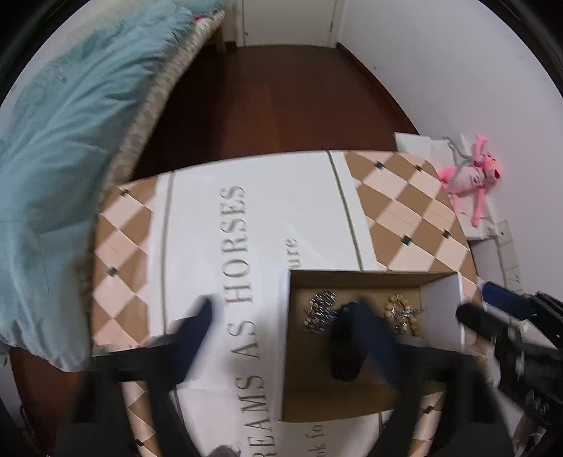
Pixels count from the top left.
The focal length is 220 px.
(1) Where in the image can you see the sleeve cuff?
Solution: not in the image
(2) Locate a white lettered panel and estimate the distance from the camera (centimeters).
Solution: x=253, y=218, 25 cm
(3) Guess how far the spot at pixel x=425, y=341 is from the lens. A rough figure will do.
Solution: about 19 cm
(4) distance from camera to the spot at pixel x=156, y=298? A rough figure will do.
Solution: about 21 cm
